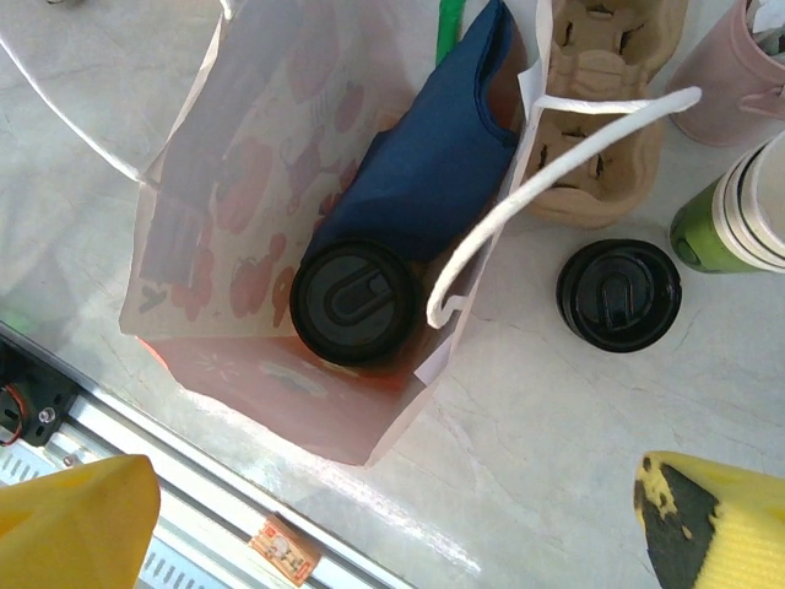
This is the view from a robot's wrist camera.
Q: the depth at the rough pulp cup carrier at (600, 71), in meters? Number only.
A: 0.356
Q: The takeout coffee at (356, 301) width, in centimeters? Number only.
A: 8.6
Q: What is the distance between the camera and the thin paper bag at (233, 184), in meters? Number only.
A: 0.249
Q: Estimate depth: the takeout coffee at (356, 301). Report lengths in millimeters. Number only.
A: 321
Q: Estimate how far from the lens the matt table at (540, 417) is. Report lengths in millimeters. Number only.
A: 420
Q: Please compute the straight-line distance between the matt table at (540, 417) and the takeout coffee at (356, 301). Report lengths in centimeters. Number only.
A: 21.0
